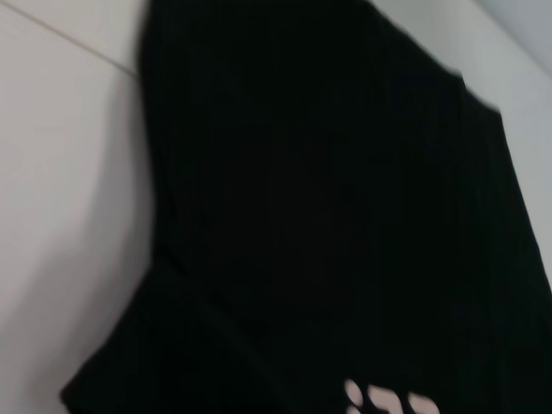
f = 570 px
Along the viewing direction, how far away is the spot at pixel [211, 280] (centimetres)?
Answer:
30.3 cm
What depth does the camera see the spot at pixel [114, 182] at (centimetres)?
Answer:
29.7 cm
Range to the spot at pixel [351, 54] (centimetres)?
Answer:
54.6 cm
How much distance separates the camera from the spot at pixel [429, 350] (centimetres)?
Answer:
42.0 cm
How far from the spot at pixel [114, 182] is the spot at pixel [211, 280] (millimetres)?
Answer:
73 mm
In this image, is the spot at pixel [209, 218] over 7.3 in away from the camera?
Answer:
yes
